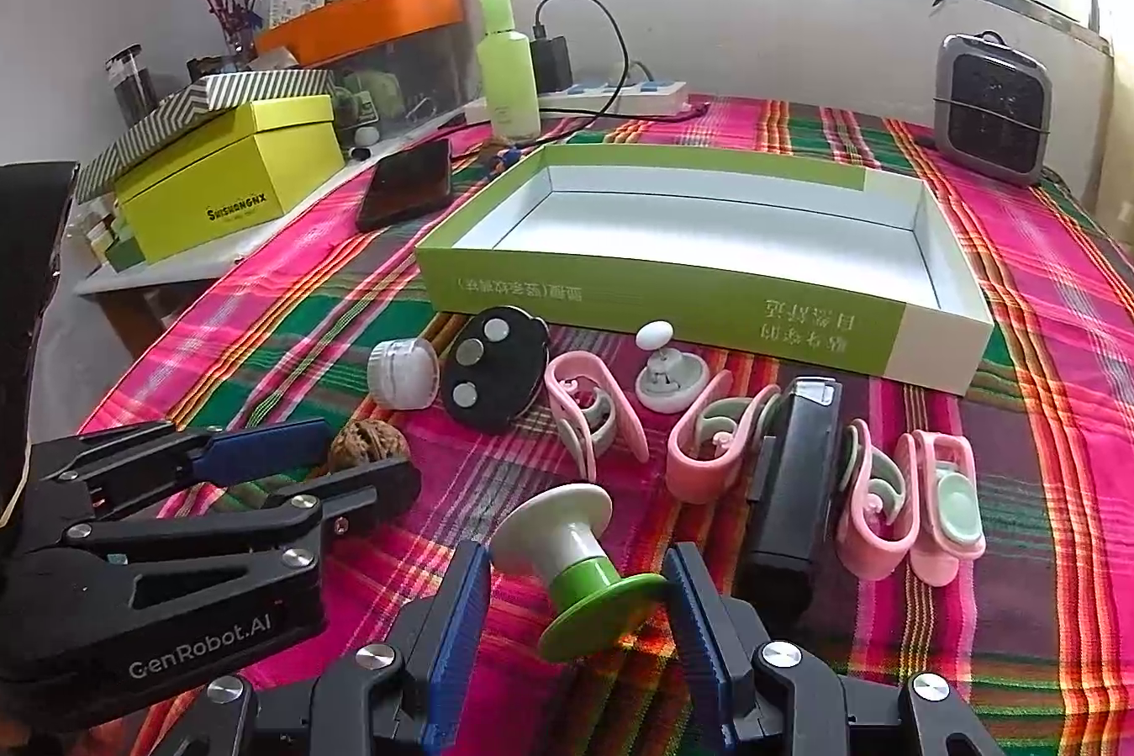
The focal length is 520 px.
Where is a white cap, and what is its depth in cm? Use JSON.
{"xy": [402, 372], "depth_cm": 18.3}
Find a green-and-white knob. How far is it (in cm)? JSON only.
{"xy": [575, 561], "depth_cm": 11.4}
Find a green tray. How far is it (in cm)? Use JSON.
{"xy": [659, 276], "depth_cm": 18.2}
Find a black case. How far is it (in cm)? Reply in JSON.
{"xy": [793, 485], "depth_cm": 12.3}
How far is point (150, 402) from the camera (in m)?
0.248
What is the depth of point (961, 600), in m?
0.112
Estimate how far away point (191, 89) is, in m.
0.304
